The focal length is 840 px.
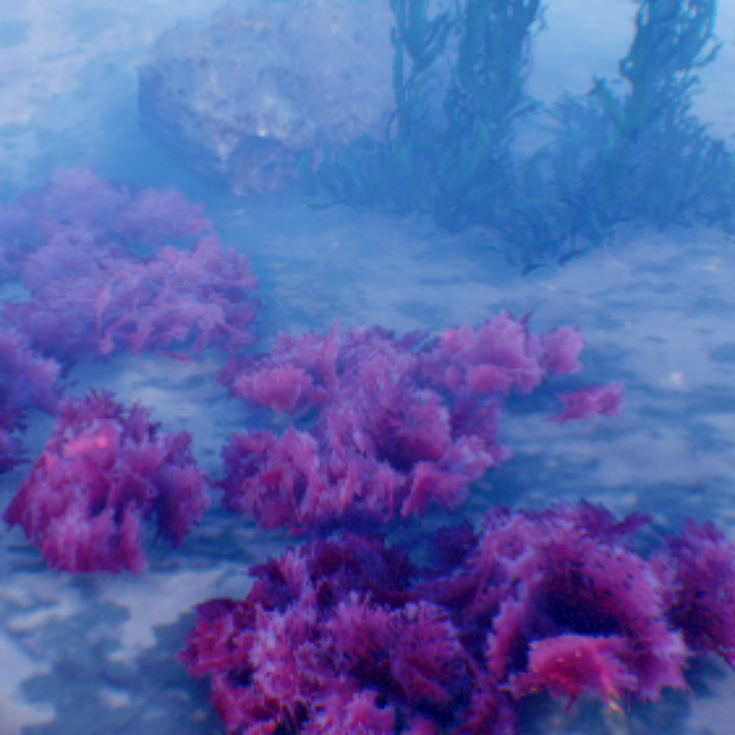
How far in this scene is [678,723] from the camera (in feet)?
11.7

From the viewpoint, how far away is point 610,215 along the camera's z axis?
379 inches

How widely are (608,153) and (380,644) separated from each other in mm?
7076

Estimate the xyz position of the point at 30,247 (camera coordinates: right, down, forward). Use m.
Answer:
(-4.18, -1.53, 9.93)

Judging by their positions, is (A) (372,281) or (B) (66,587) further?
(A) (372,281)

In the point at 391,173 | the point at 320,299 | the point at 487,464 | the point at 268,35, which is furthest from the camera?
the point at 268,35

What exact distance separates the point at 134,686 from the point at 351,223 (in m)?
8.41

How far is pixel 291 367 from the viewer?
650 cm

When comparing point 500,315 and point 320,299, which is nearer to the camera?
point 500,315

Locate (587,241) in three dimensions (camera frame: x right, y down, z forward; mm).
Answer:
(2554, -1554, 9961)

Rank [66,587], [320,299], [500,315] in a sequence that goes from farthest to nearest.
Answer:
[320,299]
[500,315]
[66,587]

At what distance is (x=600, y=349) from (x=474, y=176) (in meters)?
3.30

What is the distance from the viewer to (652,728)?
3535mm

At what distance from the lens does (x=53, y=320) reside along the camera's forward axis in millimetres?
7552

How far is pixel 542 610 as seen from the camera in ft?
12.0

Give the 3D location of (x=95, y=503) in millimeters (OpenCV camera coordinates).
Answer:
(-1325, 624, 4079)

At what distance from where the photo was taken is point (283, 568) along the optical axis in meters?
3.58

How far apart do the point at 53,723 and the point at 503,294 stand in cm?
668

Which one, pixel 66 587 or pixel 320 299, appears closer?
pixel 66 587

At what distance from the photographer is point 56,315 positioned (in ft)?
24.8

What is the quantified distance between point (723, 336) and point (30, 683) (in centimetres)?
628

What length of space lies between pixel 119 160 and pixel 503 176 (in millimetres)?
6476

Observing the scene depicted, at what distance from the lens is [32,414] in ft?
20.3
